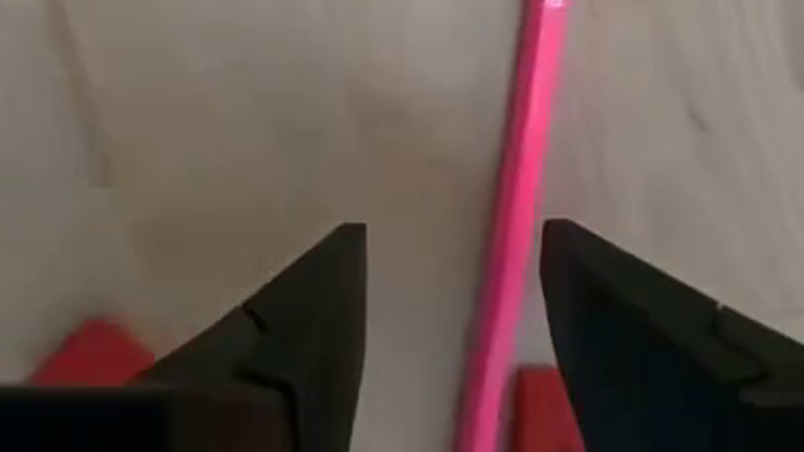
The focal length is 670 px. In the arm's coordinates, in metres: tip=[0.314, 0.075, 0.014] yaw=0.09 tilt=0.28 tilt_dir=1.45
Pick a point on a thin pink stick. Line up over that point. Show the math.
Thin pink stick: at (524, 157)
Going straight down, the gripper lands at: (431, 213)
Error right in the image ≈ 0.018 m
Error up in the image ≈ 0.011 m
Image right, in the arm's axes = (cos(yaw), sin(yaw)) = (cos(0.09), sin(0.09)) = (0.996, 0.090)
Image up, in the arm's axes = (-sin(yaw), cos(yaw)) = (-0.090, 0.996)
Move = error right · image right + error up · image up = 0.018 · (0.996, 0.090) + 0.011 · (-0.090, 0.996) = (0.017, 0.013) m
New position = tip + move = (0.314, 0.075) + (0.017, 0.013) = (0.331, 0.088) m
Length of the move = √(0.017² + 0.013²) = 0.021 m
Already lined up (within 0.02 m)? 0.021 ≥ 0.02, so no
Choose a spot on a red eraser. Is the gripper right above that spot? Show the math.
Red eraser: at (99, 358)
Going straight down, the gripper lands at: (431, 213)
Error right in the image ≈ -0.066 m
Error up in the image ≈ -0.026 m
Image right, in the arm's axes = (cos(yaw), sin(yaw)) = (cos(0.09), sin(0.09)) = (0.996, 0.090)
Image up, in the arm's axes = (-sin(yaw), cos(yaw)) = (-0.090, 0.996)
Move = error right · image right + error up · image up = -0.066 · (0.996, 0.090) + (-0.026) · (-0.090, 0.996) = (-0.063, -0.032) m
New position = tip + move = (0.314, 0.075) + (-0.063, -0.032) = (0.251, 0.043) m
Length of the move = √((-0.063)² + (-0.032)²) = 0.071 m
Lined up (within 0.02 m)? 0.071 ≥ 0.02, so no
